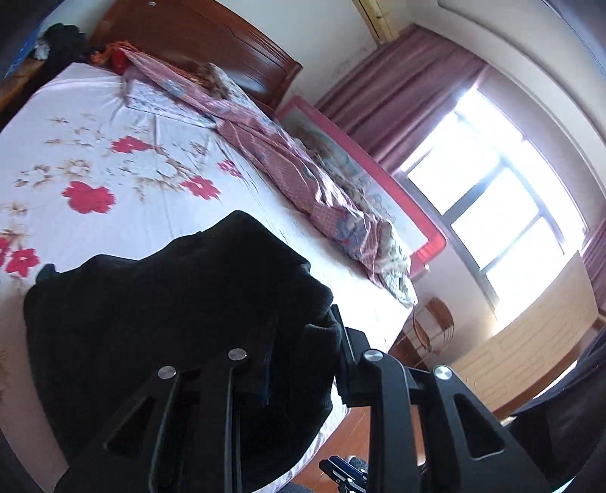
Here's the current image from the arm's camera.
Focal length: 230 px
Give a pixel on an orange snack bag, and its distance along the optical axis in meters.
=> The camera can't see the orange snack bag from here.
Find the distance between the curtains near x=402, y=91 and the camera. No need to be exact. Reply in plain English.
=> 1.7 metres from the camera.
